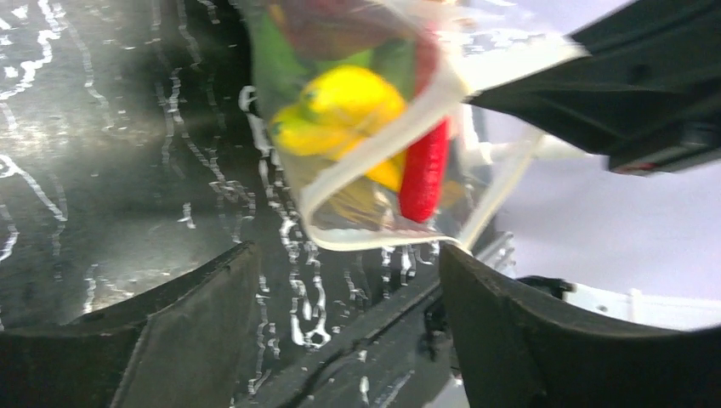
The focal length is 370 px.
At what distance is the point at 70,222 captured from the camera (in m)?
0.179

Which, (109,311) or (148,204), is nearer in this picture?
(109,311)

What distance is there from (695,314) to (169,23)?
0.524 meters

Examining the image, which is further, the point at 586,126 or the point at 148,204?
the point at 148,204

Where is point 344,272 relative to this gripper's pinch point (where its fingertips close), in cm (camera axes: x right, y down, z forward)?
(-0.6, 4.3, 19.5)

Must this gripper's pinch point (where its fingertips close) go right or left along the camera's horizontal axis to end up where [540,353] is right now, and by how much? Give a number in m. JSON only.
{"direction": "right", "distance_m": 0.040}

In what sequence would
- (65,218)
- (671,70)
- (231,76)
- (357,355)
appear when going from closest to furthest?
(671,70), (65,218), (231,76), (357,355)

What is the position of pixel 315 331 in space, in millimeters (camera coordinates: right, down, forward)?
(-32, 105, 310)

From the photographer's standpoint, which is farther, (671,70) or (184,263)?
(184,263)

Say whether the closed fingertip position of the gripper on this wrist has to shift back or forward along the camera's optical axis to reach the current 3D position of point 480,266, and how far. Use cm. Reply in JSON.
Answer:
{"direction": "back", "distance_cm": 3.6}

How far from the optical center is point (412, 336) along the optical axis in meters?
0.439

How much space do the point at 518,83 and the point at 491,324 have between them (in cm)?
12.4

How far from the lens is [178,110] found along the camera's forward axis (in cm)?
22.5

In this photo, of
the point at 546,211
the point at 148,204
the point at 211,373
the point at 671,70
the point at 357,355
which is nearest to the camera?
the point at 211,373

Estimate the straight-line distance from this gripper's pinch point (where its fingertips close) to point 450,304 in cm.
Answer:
4.5

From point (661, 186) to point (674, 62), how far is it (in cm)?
61.2

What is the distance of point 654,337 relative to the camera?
4.5 cm

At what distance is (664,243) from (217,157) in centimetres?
72.2

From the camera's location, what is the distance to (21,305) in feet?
0.537

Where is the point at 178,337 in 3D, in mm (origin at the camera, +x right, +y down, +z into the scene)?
(-41, 30, 85)

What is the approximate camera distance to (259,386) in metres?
0.263

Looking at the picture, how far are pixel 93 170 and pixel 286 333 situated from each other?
0.564 feet

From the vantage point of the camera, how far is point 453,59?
0.405 ft

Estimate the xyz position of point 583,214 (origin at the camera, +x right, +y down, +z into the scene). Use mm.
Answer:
(425, 13, 673)

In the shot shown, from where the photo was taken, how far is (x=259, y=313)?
26.5 centimetres

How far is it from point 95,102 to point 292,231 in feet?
0.509

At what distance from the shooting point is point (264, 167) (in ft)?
0.905
